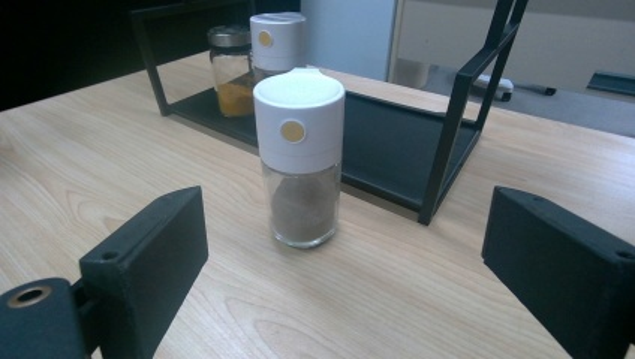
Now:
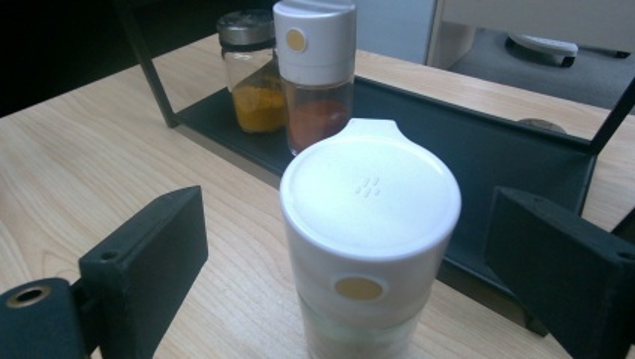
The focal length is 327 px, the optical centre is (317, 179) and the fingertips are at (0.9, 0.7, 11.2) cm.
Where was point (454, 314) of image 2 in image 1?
[371, 217]
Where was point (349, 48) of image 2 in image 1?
[302, 45]
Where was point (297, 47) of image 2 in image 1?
[266, 43]
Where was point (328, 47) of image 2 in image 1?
[287, 43]
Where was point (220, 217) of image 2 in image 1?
[206, 169]
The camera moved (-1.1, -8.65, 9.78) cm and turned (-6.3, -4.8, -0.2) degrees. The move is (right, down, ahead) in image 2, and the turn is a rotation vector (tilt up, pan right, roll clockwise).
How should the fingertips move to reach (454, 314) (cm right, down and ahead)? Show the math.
In image 1: (371, 217)
Lens distortion: small
Corrected for the turn = (371, 217) rotated by (6.3, 4.8, 0.2) degrees = (399, 181)
Parallax in y = 181 - 314 = -133 px
Pixels from centre = 181 - 179 = 2 px
Depth = (focal length * move down - pixels from centre * move ahead) / parallax = (327 * (-8.65) - 2 * 9.78) / (-133) = (-2828.55 - 19.56) / (-133) = -2848.11 / (-133) = 21.4 cm
Right of the camera = (x - centre x) * depth / focal length = (454 - 317) * 21.4 / 327 = 9.0 cm
Down from the camera = (y - centre y) * depth / focal length = (314 - 179) * 21.4 / 327 = 8.8 cm
Offset = (right, down, depth) - fingertips = (9.0, 8.8, 21.4) - (0.9, 0.7, 11.2) = (8.1, 8.1, 10.2) cm
Is that point where the fingertips would close? no
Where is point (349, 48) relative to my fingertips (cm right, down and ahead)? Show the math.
In image 1: (302, 45)
Lens distortion: small
Corrected for the turn = (302, 45) rotated by (6.3, 4.8, 0.2) degrees = (330, 1)
Parallax in y = 1 - 48 = -47 px
Pixels from centre = 1 - 179 = -178 px
Depth = (focal length * move down - pixels from centre * move ahead) / parallax = (327 * (-8.65) - (-178) * 9.78) / (-47) = (-2828.55 - (-1740.84)) / (-47) = -1087.71 / (-47) = 23.1 cm
Right of the camera = (x - centre x) * depth / focal length = (349 - 317) * 23.1 / 327 = 2.3 cm
Down from the camera = (y - centre y) * depth / focal length = (48 - 179) * 23.1 / 327 = -9.3 cm
Offset = (right, down, depth) - fingertips = (2.3, -9.3, 23.1) - (0.9, 0.7, 11.2) = (1.4, -10.0, 11.9) cm
Is that point where the fingertips would close? no
